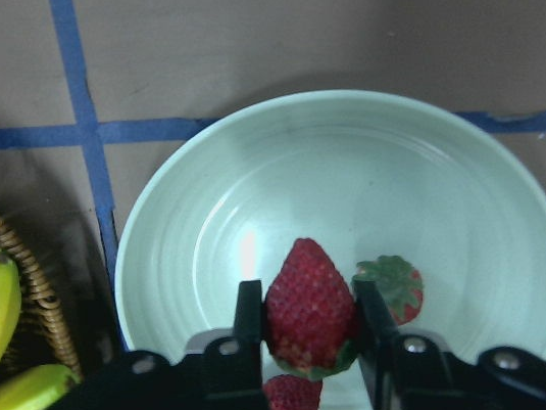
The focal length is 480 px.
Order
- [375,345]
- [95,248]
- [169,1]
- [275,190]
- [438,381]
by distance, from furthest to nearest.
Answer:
[95,248] > [275,190] > [169,1] > [375,345] > [438,381]

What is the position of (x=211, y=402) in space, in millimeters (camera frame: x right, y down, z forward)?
(-11, 35, 86)

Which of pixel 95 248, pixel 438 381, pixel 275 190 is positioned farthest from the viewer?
pixel 95 248

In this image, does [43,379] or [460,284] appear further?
[460,284]

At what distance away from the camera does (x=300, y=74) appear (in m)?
0.196

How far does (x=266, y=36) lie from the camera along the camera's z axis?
19.1 centimetres

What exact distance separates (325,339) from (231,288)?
101 millimetres

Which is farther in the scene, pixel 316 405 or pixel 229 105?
pixel 316 405

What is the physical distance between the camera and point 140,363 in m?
0.106

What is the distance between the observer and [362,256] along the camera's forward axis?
22.3 cm

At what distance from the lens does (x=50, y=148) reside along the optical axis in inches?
8.46

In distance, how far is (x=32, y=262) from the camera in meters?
0.197

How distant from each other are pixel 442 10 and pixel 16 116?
18.5 cm

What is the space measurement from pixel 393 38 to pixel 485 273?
0.113 meters

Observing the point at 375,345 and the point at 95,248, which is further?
the point at 95,248

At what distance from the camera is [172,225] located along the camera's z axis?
8.31 inches

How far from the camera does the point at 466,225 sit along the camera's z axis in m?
0.210

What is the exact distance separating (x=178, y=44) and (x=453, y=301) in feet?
0.561

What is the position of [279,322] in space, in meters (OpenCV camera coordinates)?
(0.002, 0.034, 0.140)

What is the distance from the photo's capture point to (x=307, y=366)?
0.459 feet

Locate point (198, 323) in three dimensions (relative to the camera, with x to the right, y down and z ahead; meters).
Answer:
(-0.037, 0.059, 0.239)

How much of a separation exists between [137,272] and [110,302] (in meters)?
0.044

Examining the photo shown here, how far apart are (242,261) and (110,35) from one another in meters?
0.114
